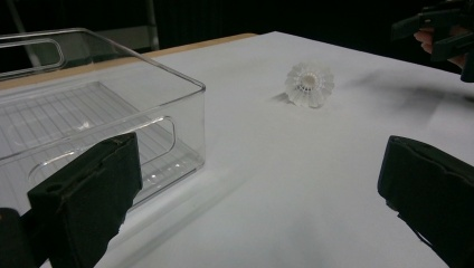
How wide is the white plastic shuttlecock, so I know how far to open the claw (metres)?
~0.063 m

